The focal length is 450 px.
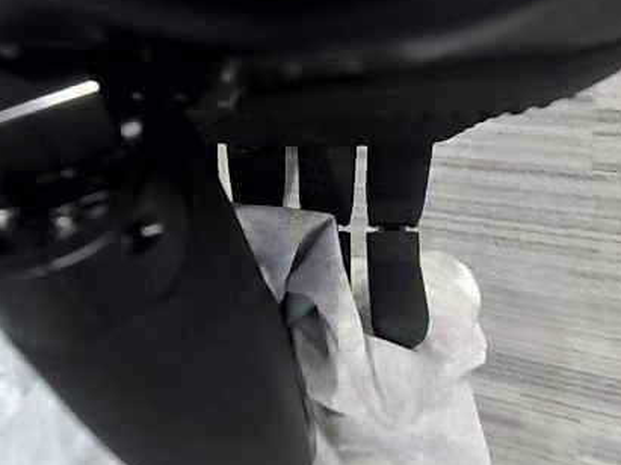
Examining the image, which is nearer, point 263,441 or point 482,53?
point 482,53

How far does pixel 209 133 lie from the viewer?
0.067 metres

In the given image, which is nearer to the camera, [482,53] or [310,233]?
[482,53]

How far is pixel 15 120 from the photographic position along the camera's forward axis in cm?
5.2

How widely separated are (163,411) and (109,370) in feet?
0.045

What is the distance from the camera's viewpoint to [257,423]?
0.088 metres

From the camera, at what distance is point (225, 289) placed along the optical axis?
0.236 feet

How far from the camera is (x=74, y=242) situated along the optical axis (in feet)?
0.184

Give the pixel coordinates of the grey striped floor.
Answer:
(611, 323)

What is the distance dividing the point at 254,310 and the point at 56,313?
0.103 feet

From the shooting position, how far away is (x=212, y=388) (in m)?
0.078

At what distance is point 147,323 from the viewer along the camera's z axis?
67 mm

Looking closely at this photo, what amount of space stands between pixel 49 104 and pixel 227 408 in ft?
0.191

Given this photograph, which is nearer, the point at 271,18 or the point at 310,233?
the point at 271,18

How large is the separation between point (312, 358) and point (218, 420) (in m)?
0.029

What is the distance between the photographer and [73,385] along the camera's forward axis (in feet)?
0.229

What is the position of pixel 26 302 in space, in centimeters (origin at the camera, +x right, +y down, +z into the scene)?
(-3.8, 0.9, 5.7)

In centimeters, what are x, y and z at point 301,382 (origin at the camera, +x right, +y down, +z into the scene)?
(-0.2, 3.3, 10.0)
